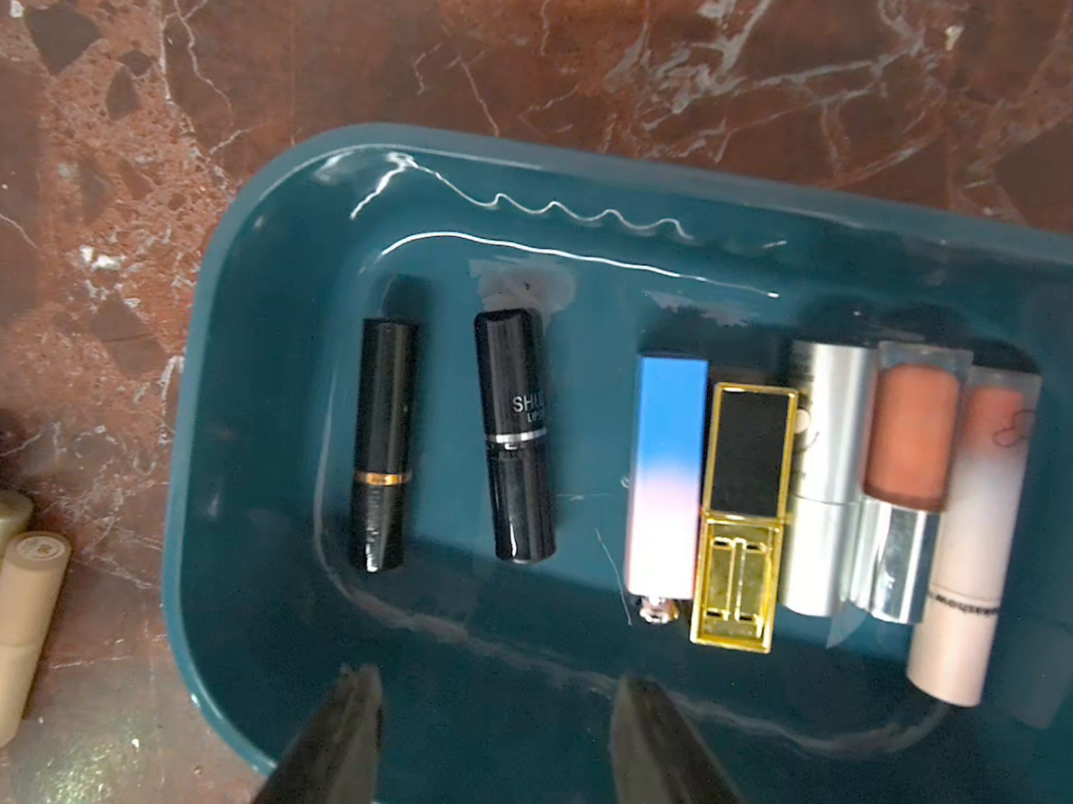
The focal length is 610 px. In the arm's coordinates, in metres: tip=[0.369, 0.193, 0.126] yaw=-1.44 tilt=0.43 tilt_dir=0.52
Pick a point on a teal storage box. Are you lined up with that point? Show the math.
Teal storage box: at (1056, 786)
Spot straight below the gripper: (549, 500)
Offset right in the image ≈ 0.134 m
Offset up in the image ≈ -0.058 m
Image right, in the arm's axes = (cos(yaw), sin(yaw)) = (cos(-1.44), sin(-1.44)) = (0.130, -0.991)
Image up, in the arm's axes = (-sin(yaw), cos(yaw)) = (0.991, 0.130)
Move = offset right * image right + offset up * image up = 0.134 * (0.130, -0.991) + (-0.058) * (0.991, 0.130) = (-0.040, -0.140) m
Goal = tip + move = (0.369, 0.193) + (-0.040, -0.140) = (0.329, 0.053) m
Length of the move = sqrt((-0.040)^2 + (-0.140)^2) = 0.146 m
Lined up (within 0.02 m)? 0.146 >= 0.02, so no
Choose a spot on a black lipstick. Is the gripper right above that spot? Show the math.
Black lipstick: at (508, 358)
Spot straight below the gripper: (549, 500)
Offset right in the image ≈ -0.014 m
Offset up in the image ≈ 0.042 m
Image right, in the arm's axes = (cos(yaw), sin(yaw)) = (cos(-1.44), sin(-1.44)) = (0.130, -0.991)
Image up, in the arm's axes = (-sin(yaw), cos(yaw)) = (0.991, 0.130)
Move = offset right * image right + offset up * image up = -0.014 * (0.130, -0.991) + 0.042 * (0.991, 0.130) = (0.040, 0.019) m
Goal = tip + move = (0.369, 0.193) + (0.040, 0.019) = (0.409, 0.212) m
Length of the move = sqrt(0.040^2 + 0.019^2) = 0.044 m
Lined up (within 0.02 m)? 0.044 >= 0.02, so no
